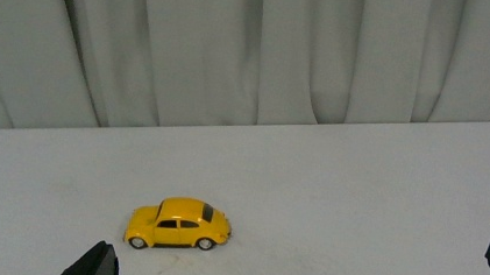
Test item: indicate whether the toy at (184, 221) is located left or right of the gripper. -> left
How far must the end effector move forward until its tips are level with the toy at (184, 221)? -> 0.260 metres
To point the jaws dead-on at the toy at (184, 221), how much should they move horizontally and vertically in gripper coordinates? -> left 0.066 metres; down 0.211 metres
